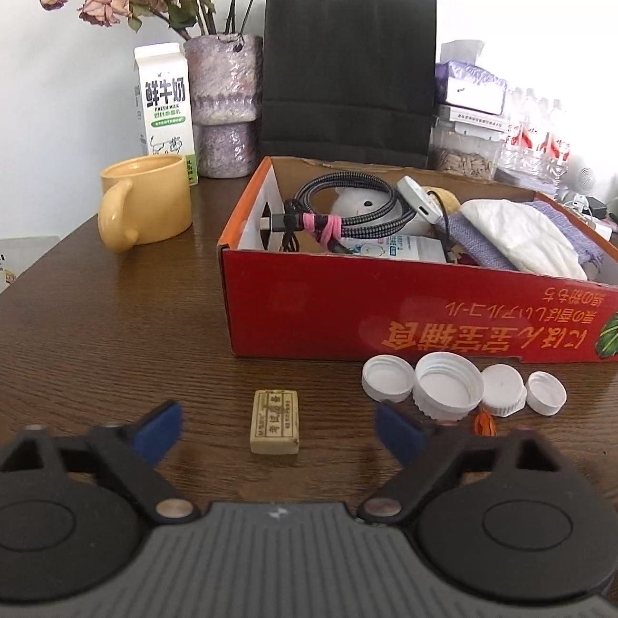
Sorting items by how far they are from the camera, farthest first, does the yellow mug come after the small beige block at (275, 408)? no
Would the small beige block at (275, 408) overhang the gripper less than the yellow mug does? yes
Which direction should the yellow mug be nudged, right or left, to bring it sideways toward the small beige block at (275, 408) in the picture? right
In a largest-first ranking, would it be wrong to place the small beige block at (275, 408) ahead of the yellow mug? yes
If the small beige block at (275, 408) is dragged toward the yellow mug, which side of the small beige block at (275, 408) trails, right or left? right
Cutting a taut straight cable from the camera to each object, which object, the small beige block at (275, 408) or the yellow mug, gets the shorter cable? the small beige block
